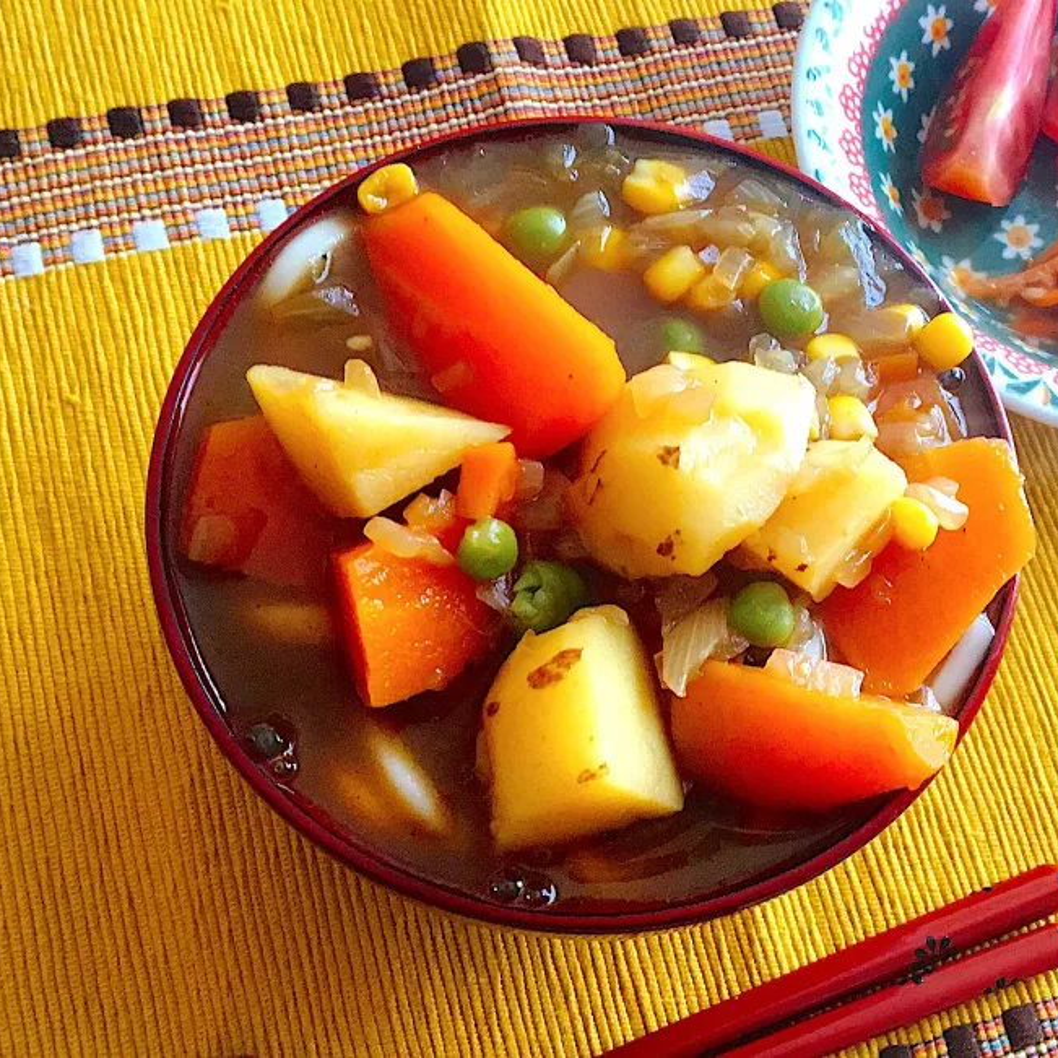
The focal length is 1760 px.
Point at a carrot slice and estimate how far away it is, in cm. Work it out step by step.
Location: (800, 740)
Opposite edges: (670, 727), (946, 756)
Apparent span = √((946 - 670)² + (756 - 727)²) = 278 px
True span ≈ 4.3 cm
Depth = focal length × true span / apparent span = 1760 × 4.3 / 278 = 27.2 cm
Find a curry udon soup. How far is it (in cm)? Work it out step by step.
Location: (592, 522)
Opposite edges: (176, 463), (1014, 568)
Apparent span = √((1014 - 176)² + (568 - 463)²) = 845 px
True span ≈ 13.4 cm
Depth = focal length × true span / apparent span = 1760 × 13.4 / 845 = 27.9 cm
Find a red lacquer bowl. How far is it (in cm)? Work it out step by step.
Location: (333, 826)
Opposite edges: (177, 364), (854, 852)
Apparent span = √((854 - 177)² + (852 - 364)²) = 835 px
True span ≈ 12.9 cm
Depth = focal length × true span / apparent span = 1760 × 12.9 / 835 = 27.2 cm
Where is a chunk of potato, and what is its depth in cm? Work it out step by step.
Location: (363, 439)
Opposite edges: (262, 413), (499, 439)
Apparent span = √((499 - 262)² + (439 - 413)²) = 238 px
True span ≈ 3.7 cm
Depth = focal length × true span / apparent span = 1760 × 3.7 / 238 = 27.4 cm
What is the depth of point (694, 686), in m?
0.274
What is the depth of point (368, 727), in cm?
27.5
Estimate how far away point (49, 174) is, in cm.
37.5
